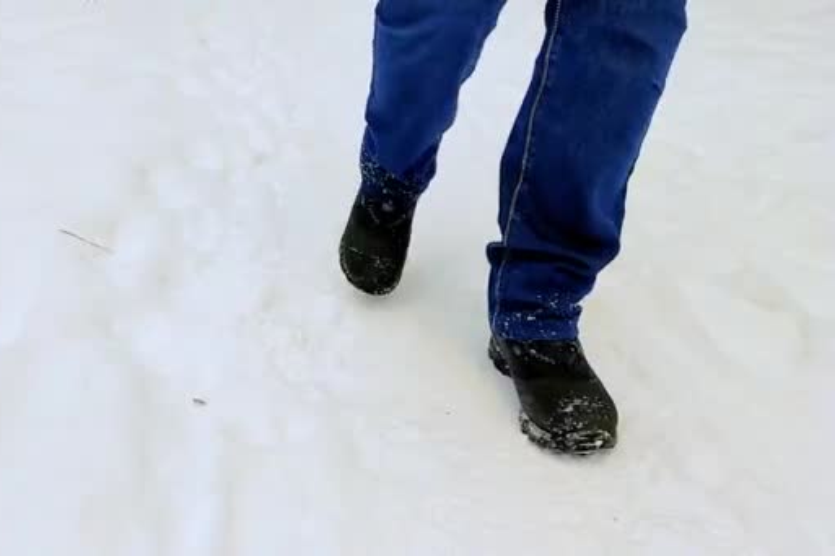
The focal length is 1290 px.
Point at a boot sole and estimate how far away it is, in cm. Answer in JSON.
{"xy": [549, 438], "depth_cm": 184.4}
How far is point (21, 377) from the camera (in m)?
1.794
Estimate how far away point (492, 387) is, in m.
1.971
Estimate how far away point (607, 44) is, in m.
1.717
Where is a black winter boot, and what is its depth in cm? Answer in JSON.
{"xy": [559, 394], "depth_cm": 185.2}
